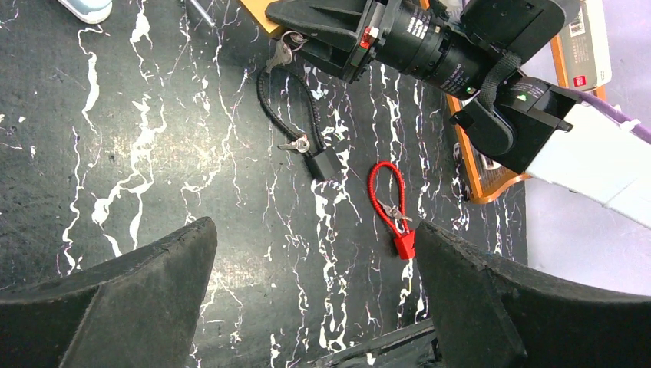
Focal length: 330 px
forward reach from the jaw tips to the small silver key seen at <299, 146> = 19.2 centimeters.
the small silver key seen at <299, 146> lateral side relative to the gripper = Left.
